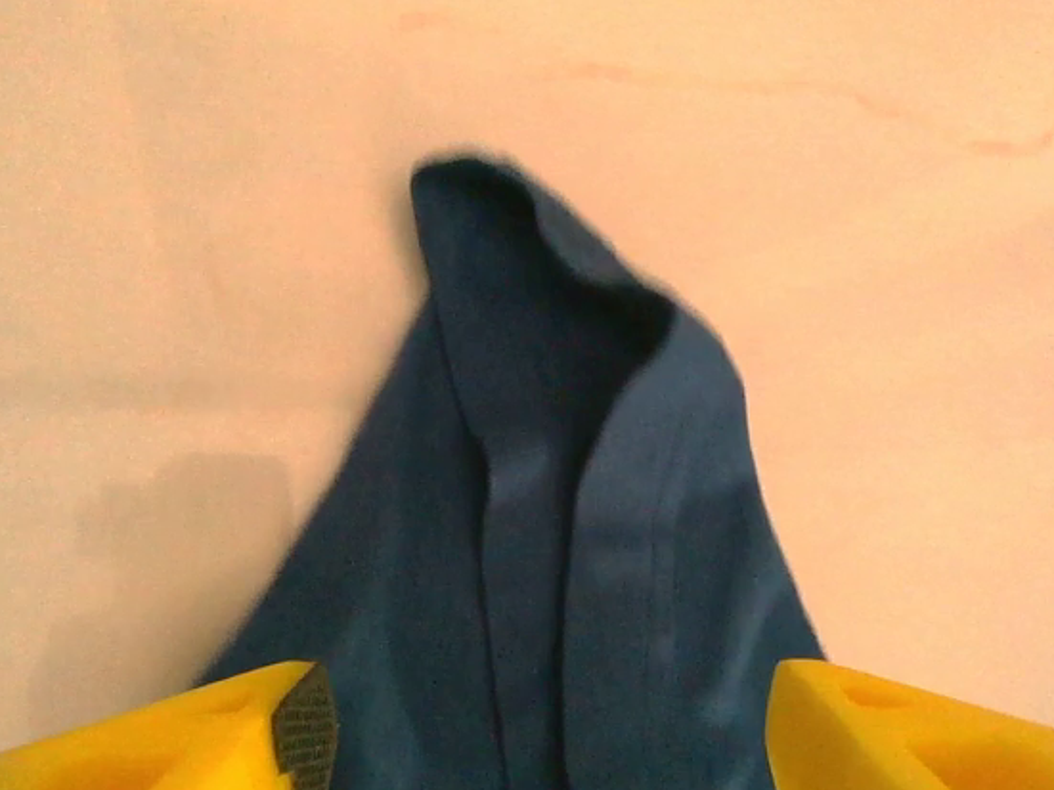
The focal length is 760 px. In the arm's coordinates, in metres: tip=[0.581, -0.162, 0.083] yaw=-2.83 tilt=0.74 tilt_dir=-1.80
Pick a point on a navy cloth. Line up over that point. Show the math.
Navy cloth: pixel (538, 584)
Going straight down, the gripper lands at: (435, 653)
Offset right in the picture ≈ 0.020 m
Offset up in the picture ≈ 0.011 m
Picture right, in the arm's axes = (cos(yaw), sin(yaw)) = (cos(-2.83), sin(-2.83)) = (-0.952, -0.307)
Picture up, in the arm's axes = (-sin(yaw), cos(yaw)) = (0.307, -0.952)
Move = offset right * picture right + offset up * picture up = 0.020 * (-0.952, -0.307) + 0.011 * (0.307, -0.952) = (-0.016, -0.017) m
Target = tip + move = (0.581, -0.162) + (-0.016, -0.017) = (0.565, -0.179) m
Length of the move = sqrt((-0.016)^2 + (-0.017)^2) = 0.023 m
Lined up before moving (within 0.02 m)? 0.023 >= 0.02, so no
